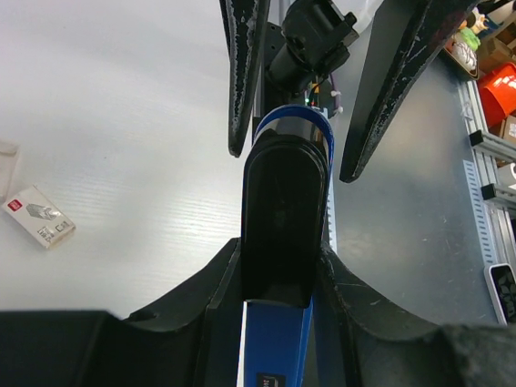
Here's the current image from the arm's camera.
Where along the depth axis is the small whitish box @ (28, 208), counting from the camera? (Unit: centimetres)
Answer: 31.1 centimetres
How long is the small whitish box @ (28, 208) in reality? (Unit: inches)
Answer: 2.1 inches
